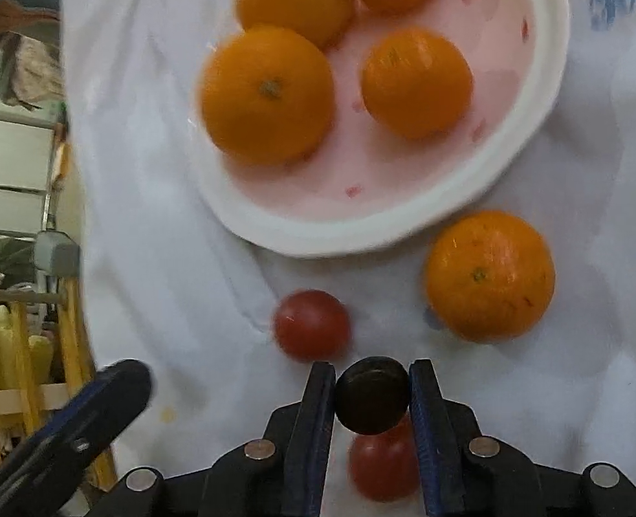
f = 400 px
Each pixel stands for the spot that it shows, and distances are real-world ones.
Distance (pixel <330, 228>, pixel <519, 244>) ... 7 centimetres
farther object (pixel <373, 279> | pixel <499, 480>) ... pixel <373, 279>
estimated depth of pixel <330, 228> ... 15 centimetres
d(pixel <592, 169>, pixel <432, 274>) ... 7 centimetres
